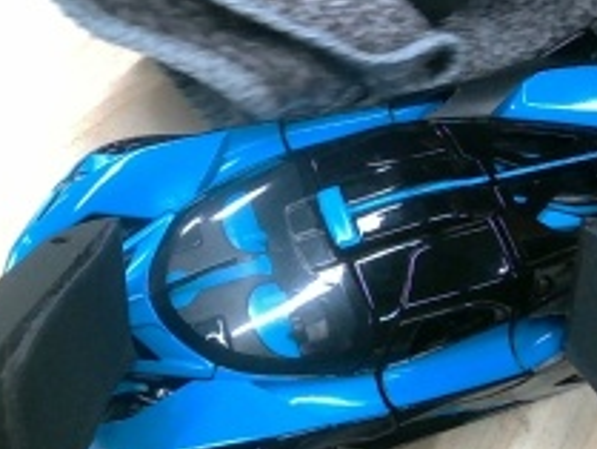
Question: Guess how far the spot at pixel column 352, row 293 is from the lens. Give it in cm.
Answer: 10.1cm.

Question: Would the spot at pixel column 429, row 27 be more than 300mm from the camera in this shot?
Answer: Nope.

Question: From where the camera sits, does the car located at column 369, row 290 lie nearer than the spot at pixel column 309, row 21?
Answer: Yep.

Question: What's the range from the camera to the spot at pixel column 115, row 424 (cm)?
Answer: 9.3cm.

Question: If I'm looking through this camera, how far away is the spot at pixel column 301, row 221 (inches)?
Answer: 4.2in.

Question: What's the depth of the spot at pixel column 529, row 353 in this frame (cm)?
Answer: 10.5cm.

